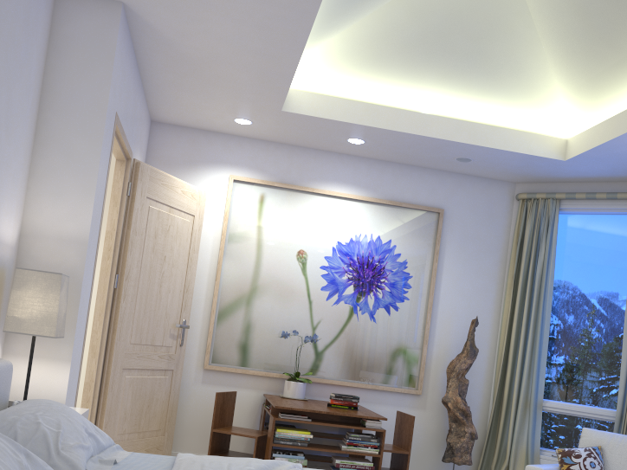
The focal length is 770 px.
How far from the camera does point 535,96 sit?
526 centimetres

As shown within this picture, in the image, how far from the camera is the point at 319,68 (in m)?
5.15

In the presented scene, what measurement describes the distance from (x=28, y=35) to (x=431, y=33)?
2.53 metres

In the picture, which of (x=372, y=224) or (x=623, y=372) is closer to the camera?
(x=623, y=372)

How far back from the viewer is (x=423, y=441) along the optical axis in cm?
582

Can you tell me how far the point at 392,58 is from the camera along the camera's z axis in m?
5.06

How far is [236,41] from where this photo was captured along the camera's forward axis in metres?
4.03

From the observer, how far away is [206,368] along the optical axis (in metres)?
5.62

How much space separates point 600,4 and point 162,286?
317 centimetres

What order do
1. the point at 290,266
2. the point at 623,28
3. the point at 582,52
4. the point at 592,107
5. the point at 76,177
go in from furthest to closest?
1. the point at 290,266
2. the point at 592,107
3. the point at 582,52
4. the point at 623,28
5. the point at 76,177

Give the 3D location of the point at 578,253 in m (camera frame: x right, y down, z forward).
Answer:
(2.03, 0.14, 5.86)

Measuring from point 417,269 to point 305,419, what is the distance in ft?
5.54

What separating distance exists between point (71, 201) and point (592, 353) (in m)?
3.94

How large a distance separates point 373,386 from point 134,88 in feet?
9.09

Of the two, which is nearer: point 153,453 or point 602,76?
point 602,76

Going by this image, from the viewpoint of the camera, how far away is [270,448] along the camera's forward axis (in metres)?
4.75

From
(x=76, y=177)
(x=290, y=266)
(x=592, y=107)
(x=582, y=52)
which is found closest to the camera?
(x=76, y=177)

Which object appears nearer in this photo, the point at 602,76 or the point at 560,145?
the point at 602,76

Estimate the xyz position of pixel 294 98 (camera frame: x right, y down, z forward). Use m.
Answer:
(-0.12, -0.89, 5.13)

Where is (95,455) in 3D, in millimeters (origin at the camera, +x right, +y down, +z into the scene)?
(-779, 788, 2695)

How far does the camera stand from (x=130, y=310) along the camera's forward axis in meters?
4.86

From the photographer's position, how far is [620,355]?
5.52 metres

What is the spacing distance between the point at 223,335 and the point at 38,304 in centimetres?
257
